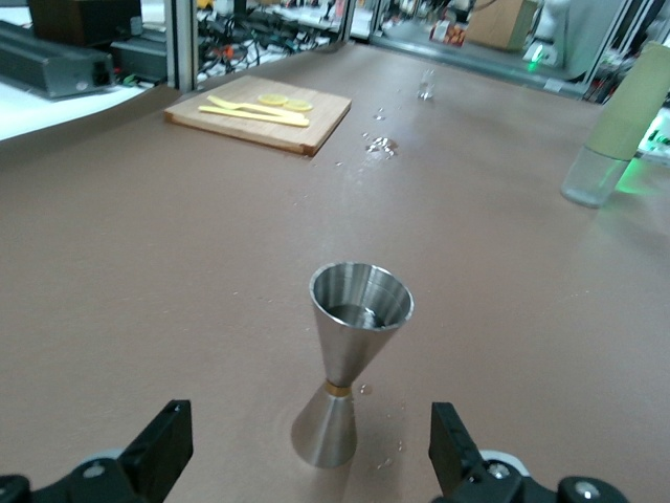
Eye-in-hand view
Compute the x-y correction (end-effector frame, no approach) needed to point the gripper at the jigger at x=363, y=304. 23 mm right; 34 mm up
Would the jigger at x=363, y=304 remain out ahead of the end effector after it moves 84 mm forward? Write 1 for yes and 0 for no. 0
